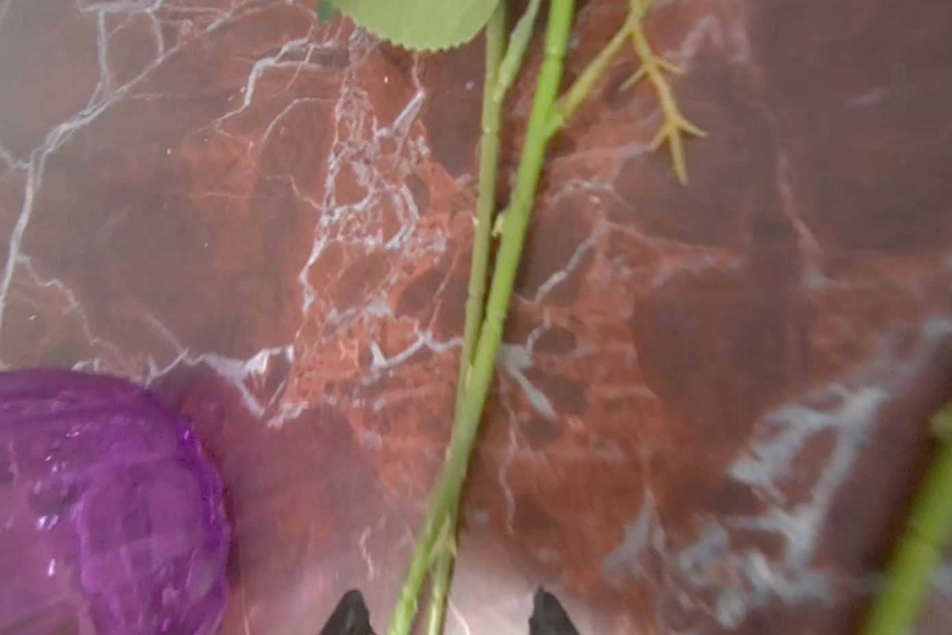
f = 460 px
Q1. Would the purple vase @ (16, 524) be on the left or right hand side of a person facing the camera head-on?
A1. right

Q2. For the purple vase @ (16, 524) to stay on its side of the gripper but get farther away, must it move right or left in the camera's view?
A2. left

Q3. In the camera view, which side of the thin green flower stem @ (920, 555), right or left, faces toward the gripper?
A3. left

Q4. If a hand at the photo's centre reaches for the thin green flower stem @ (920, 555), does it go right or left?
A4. right

